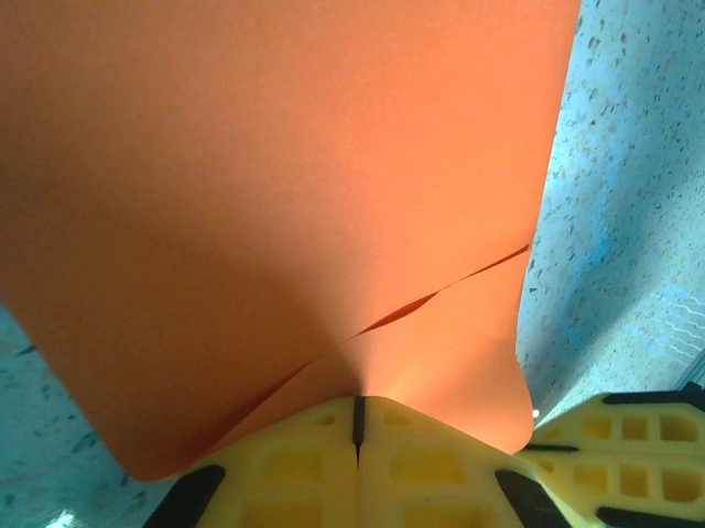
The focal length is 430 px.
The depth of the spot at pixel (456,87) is 8cm.
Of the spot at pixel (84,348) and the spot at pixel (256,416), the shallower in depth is the spot at pixel (84,348).
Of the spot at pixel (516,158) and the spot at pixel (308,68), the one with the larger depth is the spot at pixel (516,158).
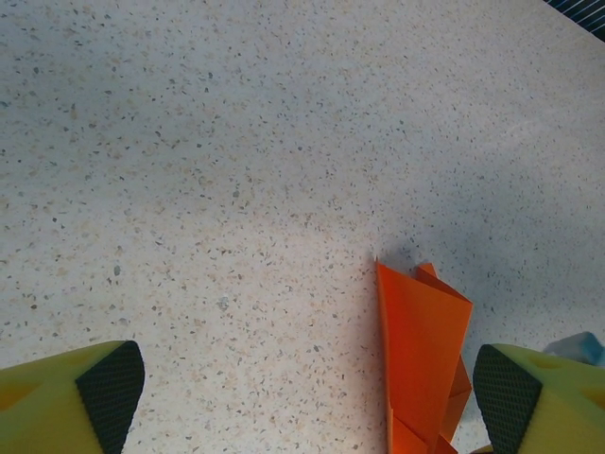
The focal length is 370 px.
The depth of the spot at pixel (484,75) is 40cm.
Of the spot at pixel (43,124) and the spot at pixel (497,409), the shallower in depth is the spot at pixel (497,409).
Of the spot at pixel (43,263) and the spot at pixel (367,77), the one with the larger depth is the spot at pixel (367,77).
